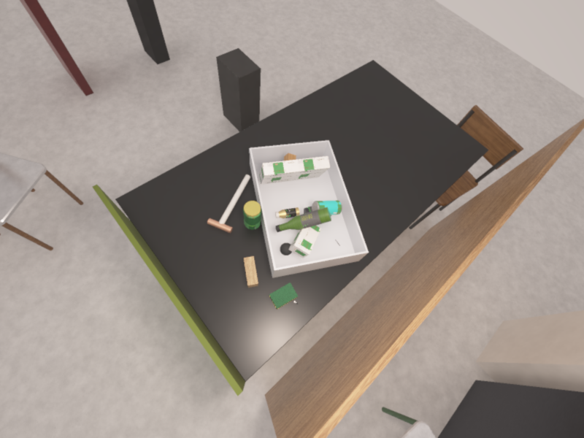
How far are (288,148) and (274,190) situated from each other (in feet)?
0.714

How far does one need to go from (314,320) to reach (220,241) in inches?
42.68

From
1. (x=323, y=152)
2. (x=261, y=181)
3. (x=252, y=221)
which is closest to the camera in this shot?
(x=252, y=221)

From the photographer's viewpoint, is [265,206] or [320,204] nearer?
[320,204]

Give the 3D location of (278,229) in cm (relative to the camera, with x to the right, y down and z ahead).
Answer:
(-5.6, 4.4, 117.5)

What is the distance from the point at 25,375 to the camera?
5.425ft

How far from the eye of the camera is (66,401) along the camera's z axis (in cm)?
162.4

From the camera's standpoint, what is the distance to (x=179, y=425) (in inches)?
64.59

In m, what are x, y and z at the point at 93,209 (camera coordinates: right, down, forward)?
(-1.512, -0.069, 2.138)

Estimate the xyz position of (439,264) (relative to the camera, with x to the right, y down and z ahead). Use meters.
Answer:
(0.573, 0.178, 1.096)

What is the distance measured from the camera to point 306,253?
1156 mm

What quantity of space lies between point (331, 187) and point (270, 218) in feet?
1.181

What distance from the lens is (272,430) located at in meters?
1.686

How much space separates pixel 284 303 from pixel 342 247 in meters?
0.369

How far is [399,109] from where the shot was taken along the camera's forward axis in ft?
5.747

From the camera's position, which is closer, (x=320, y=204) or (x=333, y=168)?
(x=320, y=204)

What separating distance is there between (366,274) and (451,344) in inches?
29.80

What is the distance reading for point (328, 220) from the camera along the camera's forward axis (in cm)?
112.2

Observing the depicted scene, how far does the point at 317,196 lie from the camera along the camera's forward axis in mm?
1397

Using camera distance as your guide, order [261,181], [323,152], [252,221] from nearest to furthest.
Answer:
[252,221] → [261,181] → [323,152]

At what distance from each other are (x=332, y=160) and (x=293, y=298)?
0.682 meters

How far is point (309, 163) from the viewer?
4.098ft

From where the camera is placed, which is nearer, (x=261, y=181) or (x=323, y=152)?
(x=261, y=181)
